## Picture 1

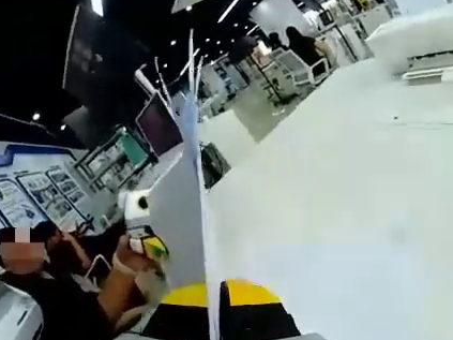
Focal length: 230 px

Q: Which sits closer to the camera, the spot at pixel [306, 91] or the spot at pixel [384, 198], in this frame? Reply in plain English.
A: Going with the spot at pixel [384, 198].
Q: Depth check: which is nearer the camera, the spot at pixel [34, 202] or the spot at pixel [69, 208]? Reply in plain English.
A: The closer one is the spot at pixel [34, 202].
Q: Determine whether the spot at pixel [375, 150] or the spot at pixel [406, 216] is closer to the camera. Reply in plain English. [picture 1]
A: The spot at pixel [406, 216] is closest.
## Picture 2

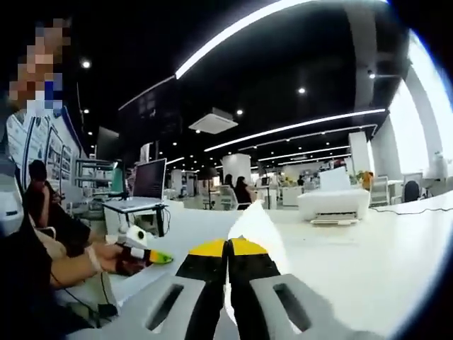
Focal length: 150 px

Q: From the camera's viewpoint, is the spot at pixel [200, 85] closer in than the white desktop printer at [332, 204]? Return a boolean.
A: False
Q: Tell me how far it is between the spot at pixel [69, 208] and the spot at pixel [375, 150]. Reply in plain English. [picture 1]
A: Around 3.69 metres.
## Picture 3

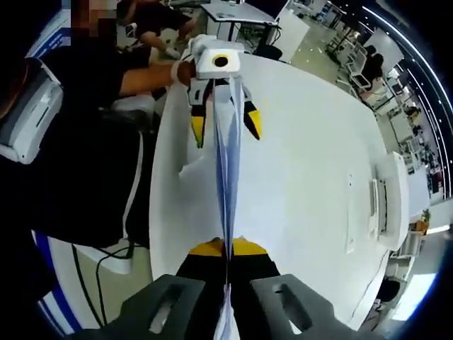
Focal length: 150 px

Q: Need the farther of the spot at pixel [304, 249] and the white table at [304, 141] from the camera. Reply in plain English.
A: The white table at [304, 141] is the more distant one.
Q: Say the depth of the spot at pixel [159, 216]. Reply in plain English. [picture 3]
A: Depth: 0.28 metres.
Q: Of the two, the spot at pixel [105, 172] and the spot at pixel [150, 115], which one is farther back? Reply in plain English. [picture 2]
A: It would be the spot at pixel [105, 172].
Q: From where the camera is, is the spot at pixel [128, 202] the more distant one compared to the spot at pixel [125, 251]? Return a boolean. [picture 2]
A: True
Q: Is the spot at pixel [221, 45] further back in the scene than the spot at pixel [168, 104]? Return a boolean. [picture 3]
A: False
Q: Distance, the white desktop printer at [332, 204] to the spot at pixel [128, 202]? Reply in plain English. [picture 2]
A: ~1.10 metres
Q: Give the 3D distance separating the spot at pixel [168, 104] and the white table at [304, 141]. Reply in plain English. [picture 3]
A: Around 0.39 metres.
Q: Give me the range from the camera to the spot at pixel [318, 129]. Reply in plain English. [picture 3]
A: Looks like 0.41 metres.
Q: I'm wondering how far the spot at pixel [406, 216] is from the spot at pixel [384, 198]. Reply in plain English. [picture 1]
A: Straight line: 0.05 metres.
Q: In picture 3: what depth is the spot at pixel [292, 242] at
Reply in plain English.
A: 0.31 metres, roughly.
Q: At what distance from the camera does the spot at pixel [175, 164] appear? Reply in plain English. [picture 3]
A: The depth is 0.31 metres.
